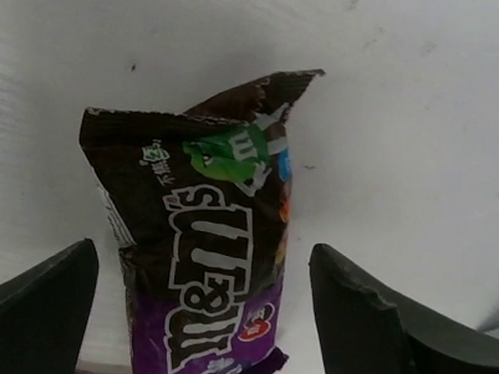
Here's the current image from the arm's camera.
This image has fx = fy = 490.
How far would my fingertips travel in a straight line to get to the dark packet at pixel (195, 182)? In cm, please. Round it.
roughly 4 centimetres
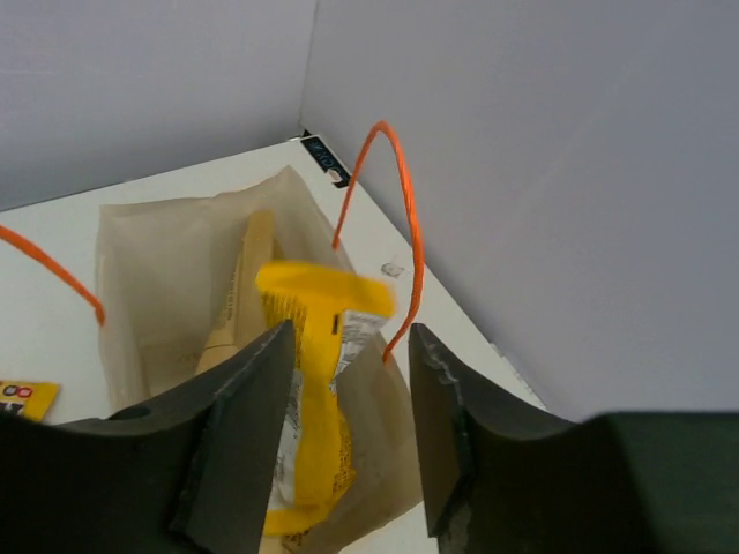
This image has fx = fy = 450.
How far would my fingertips travel in a straight line to get to the bag at pixel (168, 253)? In cm, please. Round it.
roughly 17 centimetres
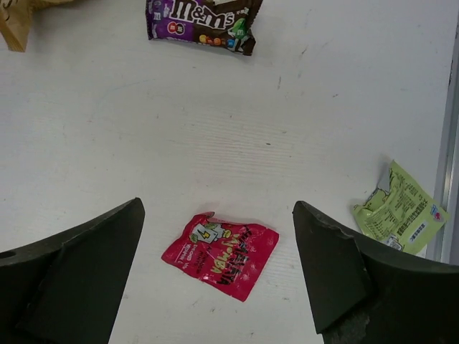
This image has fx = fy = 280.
How far would my fingertips travel in a straight line to get to the red-pink pouch at pixel (224, 254)? In cm, please. Round it.
roughly 17 centimetres
